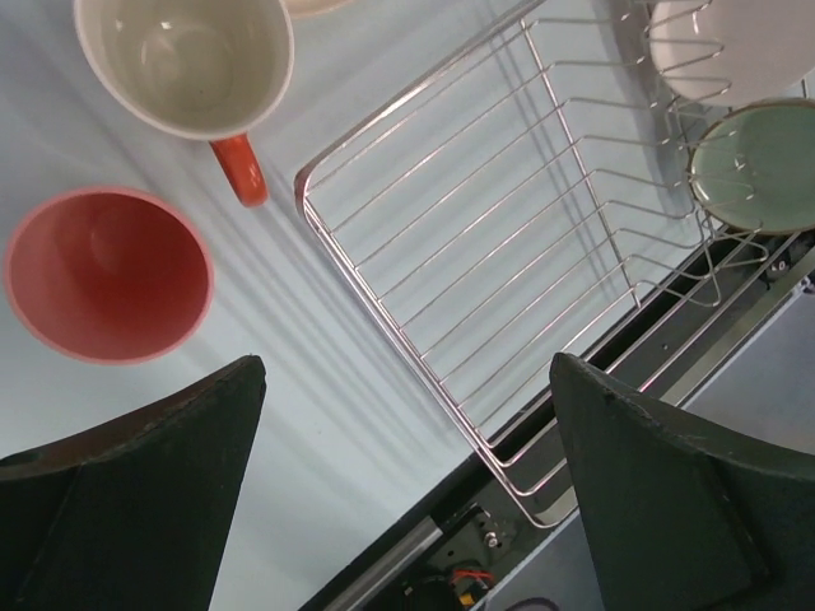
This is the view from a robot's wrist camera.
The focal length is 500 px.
Of the orange mug located at column 199, row 69 and the white shallow plate located at column 765, row 37, the object farther from the gripper's fingertips is the white shallow plate.
From the camera's view, the pink tumbler located at column 108, row 274 is located, with respect to the hand, on the left.
the on-screen vertical direction for getting the pink tumbler located at column 108, row 274 to the white shallow plate located at column 765, row 37 is up
